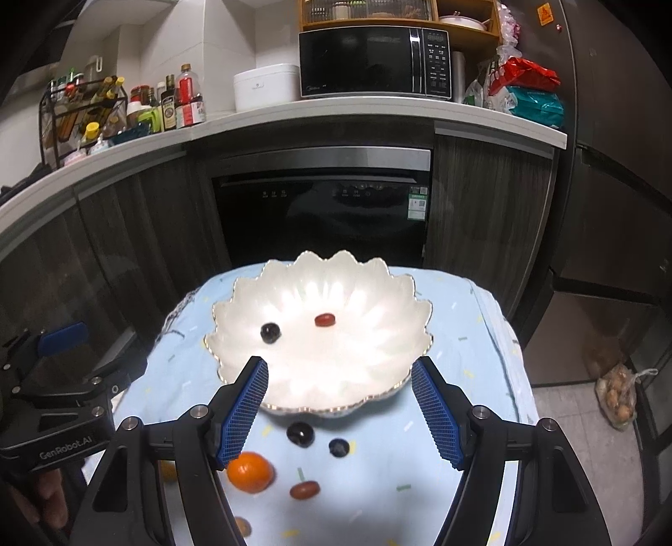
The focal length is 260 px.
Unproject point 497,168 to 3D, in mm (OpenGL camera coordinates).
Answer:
(355, 272, -457)

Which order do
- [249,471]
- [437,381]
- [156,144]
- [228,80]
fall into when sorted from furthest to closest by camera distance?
1. [228,80]
2. [156,144]
3. [249,471]
4. [437,381]

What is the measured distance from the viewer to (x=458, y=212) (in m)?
0.546

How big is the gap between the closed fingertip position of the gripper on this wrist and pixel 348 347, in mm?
209

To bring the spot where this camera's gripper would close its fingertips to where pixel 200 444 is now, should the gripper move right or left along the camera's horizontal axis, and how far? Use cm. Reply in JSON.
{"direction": "left", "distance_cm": 4.1}

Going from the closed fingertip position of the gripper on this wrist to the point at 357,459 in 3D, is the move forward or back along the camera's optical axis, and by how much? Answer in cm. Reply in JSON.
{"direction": "forward", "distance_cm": 8.7}

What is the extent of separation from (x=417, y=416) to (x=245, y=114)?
0.656 metres

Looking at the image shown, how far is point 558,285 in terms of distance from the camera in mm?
470

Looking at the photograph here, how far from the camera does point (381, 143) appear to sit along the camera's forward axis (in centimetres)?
49.2

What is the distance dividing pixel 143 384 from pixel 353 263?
37.4 cm

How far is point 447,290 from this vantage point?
1.367 ft

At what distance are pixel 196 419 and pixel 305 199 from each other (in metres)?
0.604

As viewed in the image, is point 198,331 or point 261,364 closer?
point 261,364

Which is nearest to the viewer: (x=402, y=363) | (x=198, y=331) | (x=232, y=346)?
(x=402, y=363)

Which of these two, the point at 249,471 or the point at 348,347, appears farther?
the point at 348,347

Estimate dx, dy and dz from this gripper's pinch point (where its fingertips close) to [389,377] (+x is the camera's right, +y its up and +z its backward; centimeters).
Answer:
(5.3, -6.0, -13.9)

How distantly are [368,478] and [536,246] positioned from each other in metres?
0.666

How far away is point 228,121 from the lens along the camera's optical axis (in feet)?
1.576

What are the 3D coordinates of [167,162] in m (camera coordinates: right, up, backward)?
(-0.431, 0.316, -0.484)

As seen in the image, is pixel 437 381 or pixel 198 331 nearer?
pixel 437 381

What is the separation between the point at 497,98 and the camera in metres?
0.444

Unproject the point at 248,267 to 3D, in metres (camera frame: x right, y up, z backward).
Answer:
(-0.194, 0.045, -0.522)

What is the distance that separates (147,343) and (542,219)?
1030 millimetres

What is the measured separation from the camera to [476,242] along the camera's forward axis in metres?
0.578

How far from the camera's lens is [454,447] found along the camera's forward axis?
0.064m

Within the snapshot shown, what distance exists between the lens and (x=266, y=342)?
344 millimetres

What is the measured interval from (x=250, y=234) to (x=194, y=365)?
0.474m
